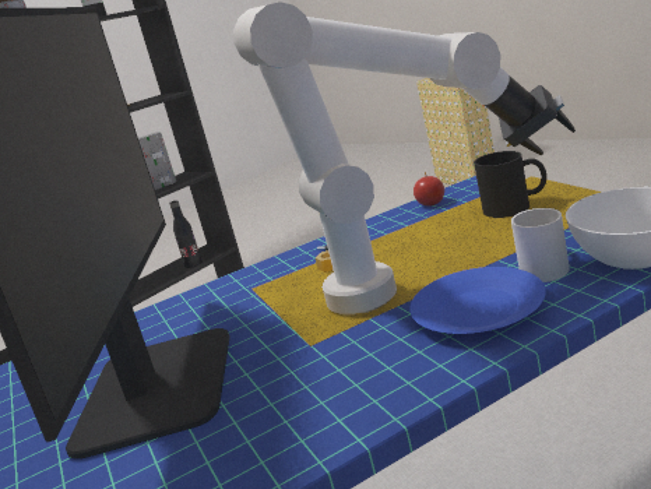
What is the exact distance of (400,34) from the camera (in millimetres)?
865

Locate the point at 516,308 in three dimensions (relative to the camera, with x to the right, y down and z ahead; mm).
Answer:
(237, 78, 826)

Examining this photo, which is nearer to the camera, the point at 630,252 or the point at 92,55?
the point at 630,252

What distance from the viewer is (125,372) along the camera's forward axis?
0.840m

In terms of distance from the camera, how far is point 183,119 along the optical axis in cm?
233.4

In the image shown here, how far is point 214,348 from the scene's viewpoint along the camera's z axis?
0.921 m

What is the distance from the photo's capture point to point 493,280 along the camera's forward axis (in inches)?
35.25

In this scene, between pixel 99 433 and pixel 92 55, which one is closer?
pixel 99 433

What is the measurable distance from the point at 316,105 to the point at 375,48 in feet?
0.352

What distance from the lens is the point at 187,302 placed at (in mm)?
1117

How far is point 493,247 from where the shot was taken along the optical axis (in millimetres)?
1015

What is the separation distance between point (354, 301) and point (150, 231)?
0.313m

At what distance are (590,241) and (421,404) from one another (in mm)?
312

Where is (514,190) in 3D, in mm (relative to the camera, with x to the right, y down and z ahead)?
(317, -90, 1100)

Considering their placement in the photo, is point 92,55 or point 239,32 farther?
point 92,55

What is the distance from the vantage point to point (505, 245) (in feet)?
3.326

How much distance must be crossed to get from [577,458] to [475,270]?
79.5cm
